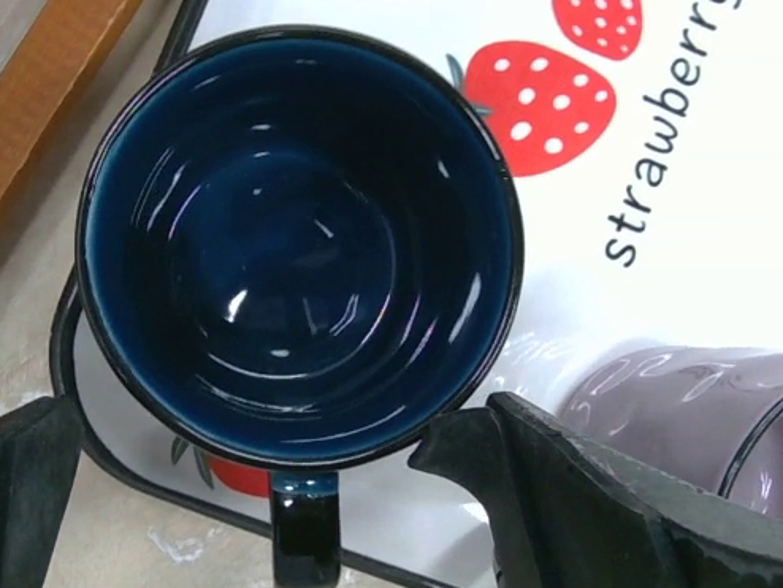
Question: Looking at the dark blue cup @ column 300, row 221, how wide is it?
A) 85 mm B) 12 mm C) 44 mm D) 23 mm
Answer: A) 85 mm

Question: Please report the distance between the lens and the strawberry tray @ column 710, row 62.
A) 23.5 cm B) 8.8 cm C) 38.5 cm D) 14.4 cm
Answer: A) 23.5 cm

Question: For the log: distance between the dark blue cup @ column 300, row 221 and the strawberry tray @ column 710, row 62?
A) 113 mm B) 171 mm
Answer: B) 171 mm

